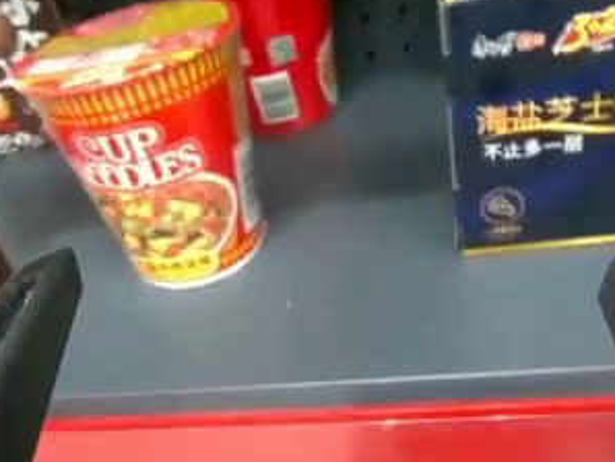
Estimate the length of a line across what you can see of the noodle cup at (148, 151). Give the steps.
True size ≈ 8.1 cm
Endpoints: (87, 192), (245, 88)
Size in the image = √((245 - 87)² + (192 - 88)²) = 189 px
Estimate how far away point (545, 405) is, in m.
0.226
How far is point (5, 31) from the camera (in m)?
0.428
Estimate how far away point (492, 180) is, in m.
0.265
